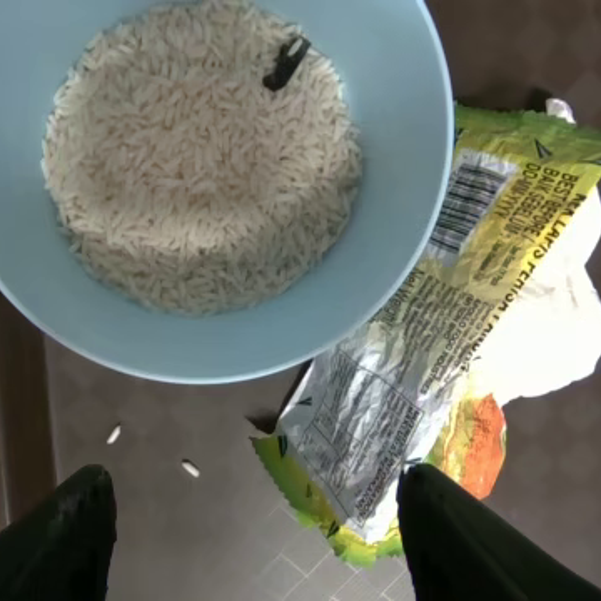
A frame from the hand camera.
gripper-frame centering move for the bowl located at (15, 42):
left by 6 cm, then up by 7 cm
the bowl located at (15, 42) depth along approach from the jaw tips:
8 cm
